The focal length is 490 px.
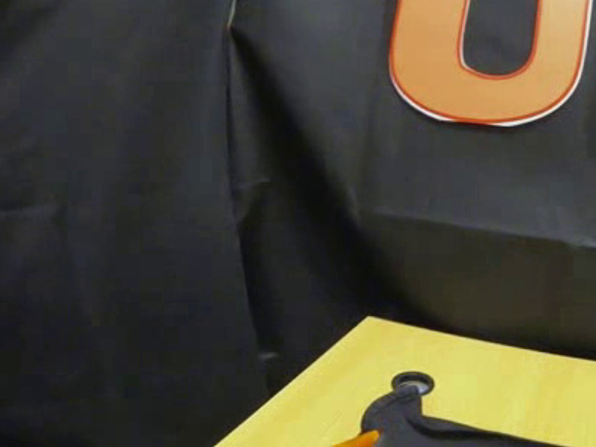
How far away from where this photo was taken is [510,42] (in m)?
0.559

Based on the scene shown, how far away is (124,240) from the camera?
0.756 m

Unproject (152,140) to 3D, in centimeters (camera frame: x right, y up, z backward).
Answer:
(-25.1, 14.8, -76.4)

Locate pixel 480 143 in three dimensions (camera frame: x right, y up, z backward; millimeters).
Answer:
(239, 124, -603)

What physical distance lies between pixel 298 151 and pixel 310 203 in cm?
10.0

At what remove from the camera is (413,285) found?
0.710m

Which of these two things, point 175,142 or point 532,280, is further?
point 175,142

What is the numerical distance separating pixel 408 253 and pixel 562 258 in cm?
22.9

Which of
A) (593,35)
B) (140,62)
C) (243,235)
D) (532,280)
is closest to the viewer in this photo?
(593,35)

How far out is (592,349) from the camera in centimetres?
55.2

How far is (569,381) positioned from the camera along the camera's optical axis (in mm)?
497

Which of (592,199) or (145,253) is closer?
(592,199)

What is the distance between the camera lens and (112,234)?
0.743m

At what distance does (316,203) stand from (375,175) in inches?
5.02

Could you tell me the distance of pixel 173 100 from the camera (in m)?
0.773

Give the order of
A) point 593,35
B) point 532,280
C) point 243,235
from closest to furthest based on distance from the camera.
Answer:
point 593,35, point 532,280, point 243,235

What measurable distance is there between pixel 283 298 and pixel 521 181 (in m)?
0.493

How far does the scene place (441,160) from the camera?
0.643 metres

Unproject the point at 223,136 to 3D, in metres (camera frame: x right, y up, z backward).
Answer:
(-0.139, 0.167, -0.833)

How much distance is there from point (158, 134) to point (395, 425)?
600mm

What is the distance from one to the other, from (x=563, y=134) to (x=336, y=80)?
1.176 feet

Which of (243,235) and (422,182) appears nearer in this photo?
(422,182)

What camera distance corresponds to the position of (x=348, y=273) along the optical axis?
0.802m
